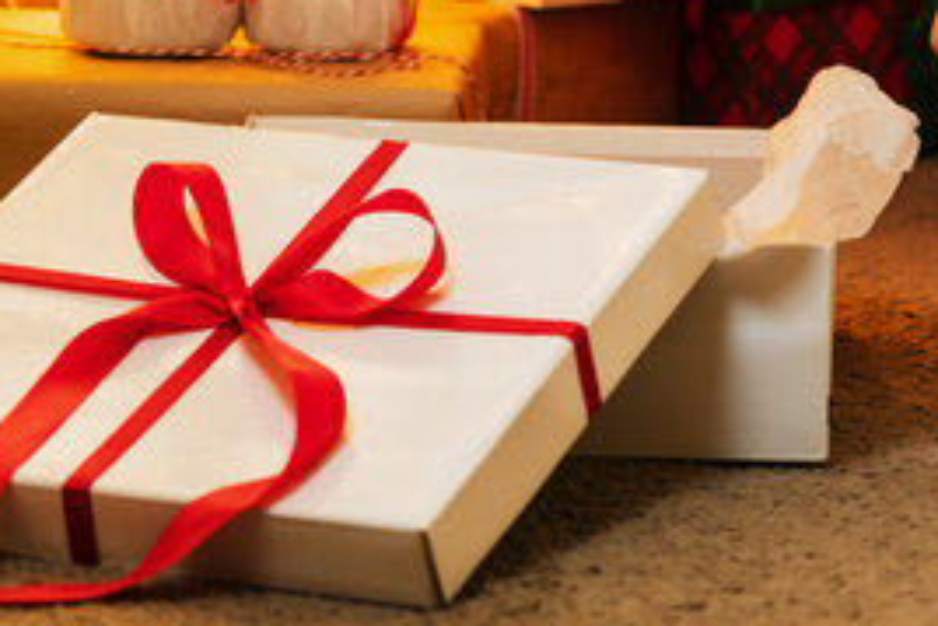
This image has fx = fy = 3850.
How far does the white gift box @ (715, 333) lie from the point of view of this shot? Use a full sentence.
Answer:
The camera sees the white gift box @ (715, 333) at a depth of 1.66m.
